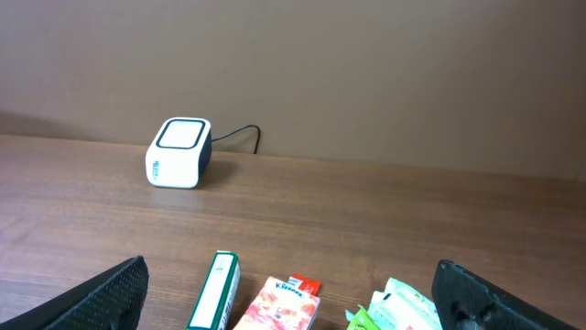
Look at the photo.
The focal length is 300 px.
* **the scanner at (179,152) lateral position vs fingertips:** 184mm left
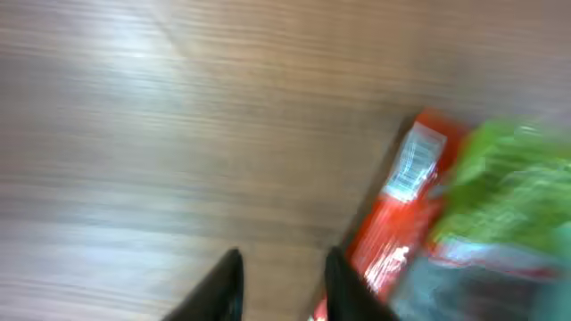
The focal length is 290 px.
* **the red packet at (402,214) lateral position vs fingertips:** 58mm right
